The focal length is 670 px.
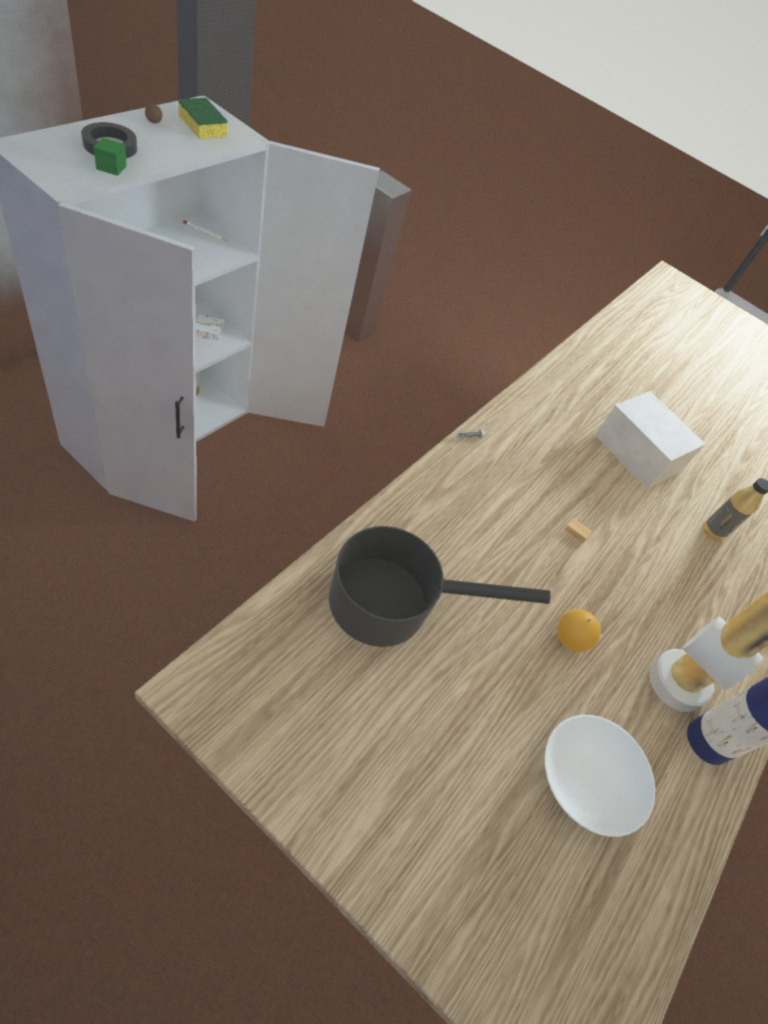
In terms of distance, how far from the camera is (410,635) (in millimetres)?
1057

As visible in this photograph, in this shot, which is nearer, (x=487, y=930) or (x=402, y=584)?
(x=487, y=930)

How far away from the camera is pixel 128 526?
2.016 metres

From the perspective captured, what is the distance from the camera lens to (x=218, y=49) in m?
2.605

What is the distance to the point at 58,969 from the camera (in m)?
1.376

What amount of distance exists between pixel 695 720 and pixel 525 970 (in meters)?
0.472

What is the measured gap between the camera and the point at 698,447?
54.05 inches

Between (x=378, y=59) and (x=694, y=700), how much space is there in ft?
15.994

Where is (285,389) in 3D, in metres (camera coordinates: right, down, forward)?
(-0.339, -0.421, 2.292)

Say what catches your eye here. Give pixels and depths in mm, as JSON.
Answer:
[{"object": "pot", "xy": [398, 586], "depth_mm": 1123}, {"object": "box", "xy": [648, 439], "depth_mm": 1356}]

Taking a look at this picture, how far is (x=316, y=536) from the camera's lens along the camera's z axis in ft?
7.034

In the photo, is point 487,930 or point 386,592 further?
point 386,592

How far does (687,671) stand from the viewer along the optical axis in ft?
3.498

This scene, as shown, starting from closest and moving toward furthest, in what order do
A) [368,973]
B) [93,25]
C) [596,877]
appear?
[596,877]
[368,973]
[93,25]

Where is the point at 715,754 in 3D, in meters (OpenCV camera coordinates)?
(0.515, 0.377, 1.036)

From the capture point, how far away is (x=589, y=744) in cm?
102.5

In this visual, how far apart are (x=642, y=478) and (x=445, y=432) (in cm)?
121.6

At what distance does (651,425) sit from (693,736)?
0.627m
